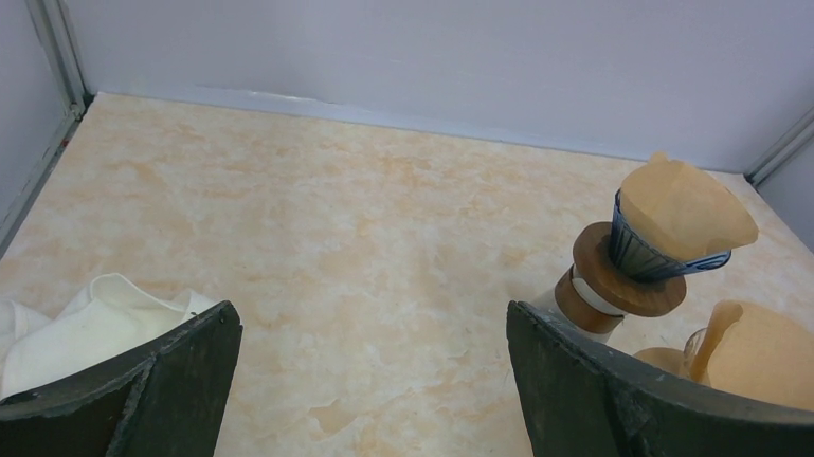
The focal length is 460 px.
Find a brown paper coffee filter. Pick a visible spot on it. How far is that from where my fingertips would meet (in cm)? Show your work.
Where the fingertips would meet: pixel (372, 313), depth ~ 14.9 cm
Brown paper coffee filter: pixel (687, 216), depth ~ 34.2 cm
Forward = object depth - fingertip depth = 34.2 - 14.9 = 19.3 cm
Right of the fingertips ~ 23.8 cm
Down from the fingertips ~ -4.8 cm
Distance = sqrt(forward**2 + right**2 + down**2) = sqrt(19.3**2 + 23.8**2 + (-4.8)**2) = 31.0 cm
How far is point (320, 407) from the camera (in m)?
0.413
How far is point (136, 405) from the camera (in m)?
0.083
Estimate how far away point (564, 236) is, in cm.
63.3
